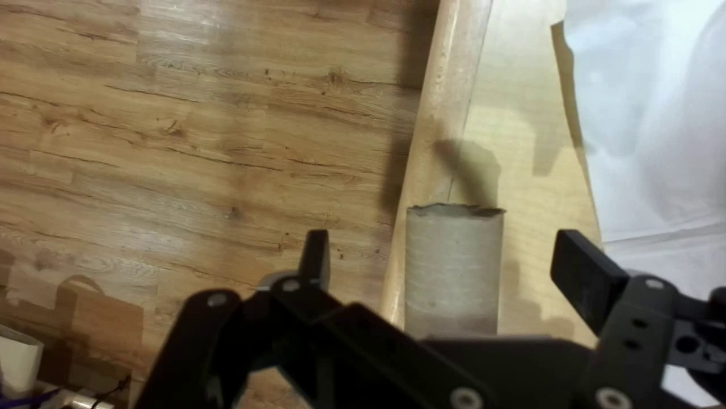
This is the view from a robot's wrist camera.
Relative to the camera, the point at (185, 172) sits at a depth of 43.7 inches.
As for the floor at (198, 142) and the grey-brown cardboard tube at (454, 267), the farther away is the floor.
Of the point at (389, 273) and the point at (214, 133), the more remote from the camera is the point at (214, 133).
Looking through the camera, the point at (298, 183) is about 41.3 inches away.
